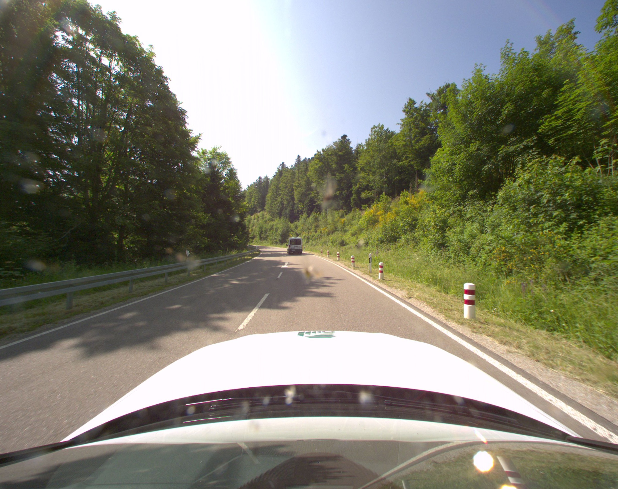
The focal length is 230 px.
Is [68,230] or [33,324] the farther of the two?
[68,230]

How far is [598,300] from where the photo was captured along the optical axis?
4419 mm

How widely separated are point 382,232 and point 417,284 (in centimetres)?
1222

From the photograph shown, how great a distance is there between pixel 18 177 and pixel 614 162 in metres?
29.2

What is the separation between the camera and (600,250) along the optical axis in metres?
5.10

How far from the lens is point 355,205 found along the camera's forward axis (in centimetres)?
6917

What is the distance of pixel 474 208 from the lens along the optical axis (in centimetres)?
1265

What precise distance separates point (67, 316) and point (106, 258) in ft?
48.9

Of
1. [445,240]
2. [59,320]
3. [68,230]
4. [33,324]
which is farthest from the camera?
[68,230]

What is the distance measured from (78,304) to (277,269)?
9044mm

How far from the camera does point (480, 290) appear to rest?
247 inches

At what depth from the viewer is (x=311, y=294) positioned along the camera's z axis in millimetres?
7079

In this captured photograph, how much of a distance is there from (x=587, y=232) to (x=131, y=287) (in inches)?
583

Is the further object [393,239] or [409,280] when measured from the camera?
[393,239]

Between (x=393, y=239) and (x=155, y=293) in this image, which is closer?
(x=155, y=293)

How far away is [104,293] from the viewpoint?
805 cm

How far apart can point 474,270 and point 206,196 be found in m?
37.1

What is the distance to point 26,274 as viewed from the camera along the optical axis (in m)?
8.42

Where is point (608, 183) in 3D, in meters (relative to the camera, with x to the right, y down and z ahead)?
(10.63, -2.13, 8.34)

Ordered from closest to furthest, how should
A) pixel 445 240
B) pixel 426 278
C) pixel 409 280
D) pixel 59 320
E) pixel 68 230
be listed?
pixel 59 320 → pixel 426 278 → pixel 409 280 → pixel 445 240 → pixel 68 230

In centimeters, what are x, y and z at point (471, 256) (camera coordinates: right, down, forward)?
(636, 52, 931)

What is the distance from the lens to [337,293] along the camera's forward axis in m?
7.15

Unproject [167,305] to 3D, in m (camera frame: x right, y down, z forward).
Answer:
(-3.83, 1.62, 6.06)
